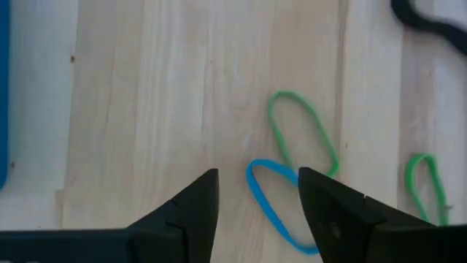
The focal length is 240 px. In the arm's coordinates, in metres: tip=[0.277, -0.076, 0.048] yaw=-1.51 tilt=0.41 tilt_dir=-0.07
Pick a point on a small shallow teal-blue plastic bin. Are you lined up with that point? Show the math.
Small shallow teal-blue plastic bin: at (5, 159)
Spot straight below the gripper: (246, 166)
Gap right in the image: about -0.164 m
Gap up in the image: about 0.005 m
Image right, in the arm's axes = (cos(yaw), sin(yaw)) = (cos(-1.51), sin(-1.51)) = (0.061, -0.998)
Image up, in the arm's axes = (-sin(yaw), cos(yaw)) = (0.998, 0.061)
Move = gap right * image right + gap up * image up = -0.164 * (0.061, -0.998) + 0.005 * (0.998, 0.061) = (-0.005, 0.164) m
New position = tip + move = (0.277, -0.076) + (-0.005, 0.164) = (0.272, 0.088) m
Distance to move = sqrt((-0.005)^2 + 0.164^2) = 0.164 m
Lined up (within 0.02 m)? 0.164 >= 0.02, so no
